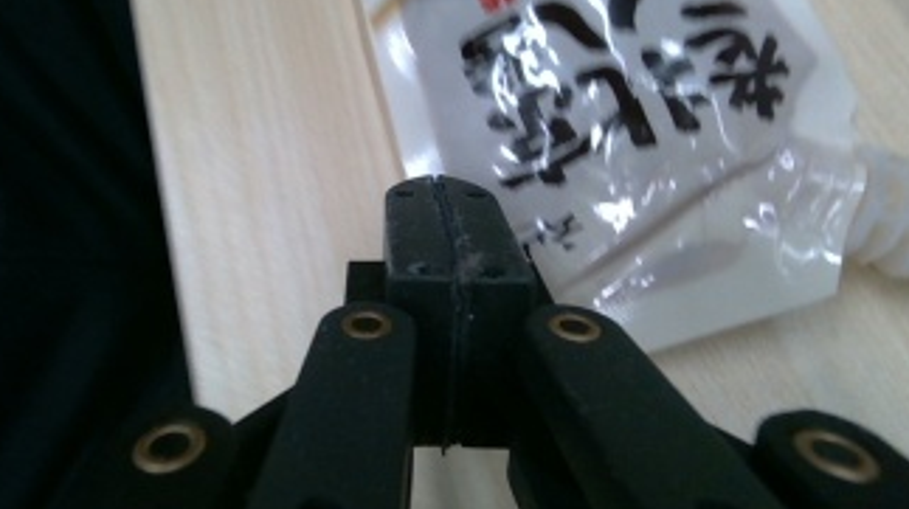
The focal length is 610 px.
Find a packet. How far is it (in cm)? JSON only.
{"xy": [612, 74], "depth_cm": 11.1}
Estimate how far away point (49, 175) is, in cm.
20.5
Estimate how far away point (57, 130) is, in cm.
20.9
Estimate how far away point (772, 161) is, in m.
0.103
